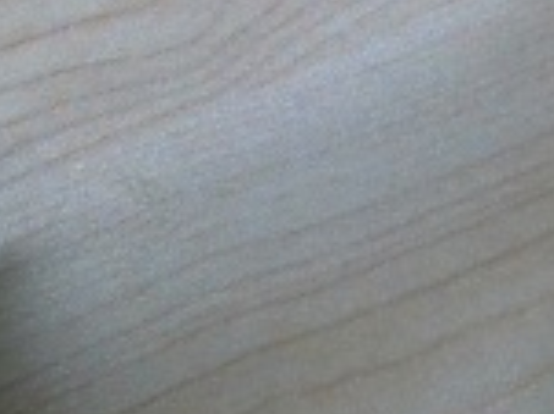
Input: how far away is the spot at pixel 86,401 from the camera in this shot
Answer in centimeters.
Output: 12.9 centimeters or so.
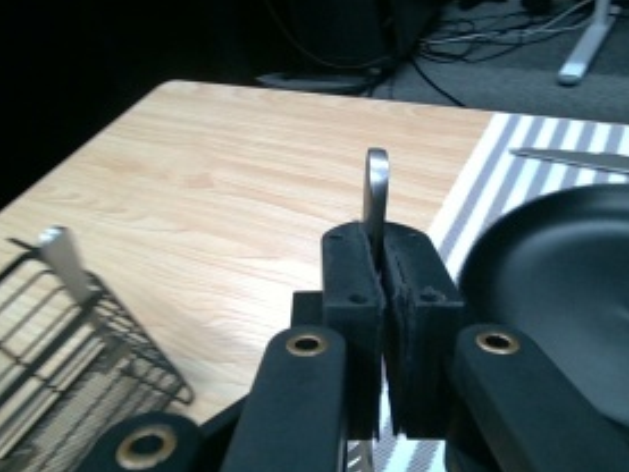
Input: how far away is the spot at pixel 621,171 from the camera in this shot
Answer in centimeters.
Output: 39.0 centimeters or so.
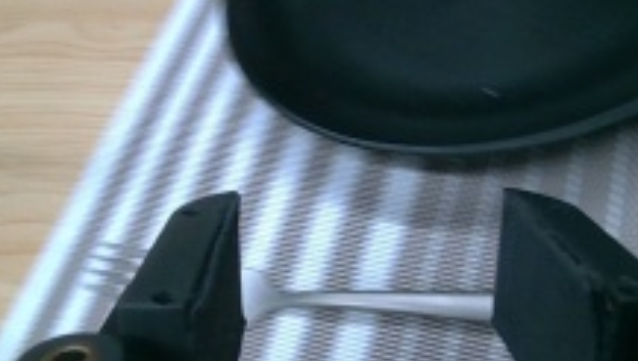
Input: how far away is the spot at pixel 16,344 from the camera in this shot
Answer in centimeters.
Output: 24.5 centimeters or so.
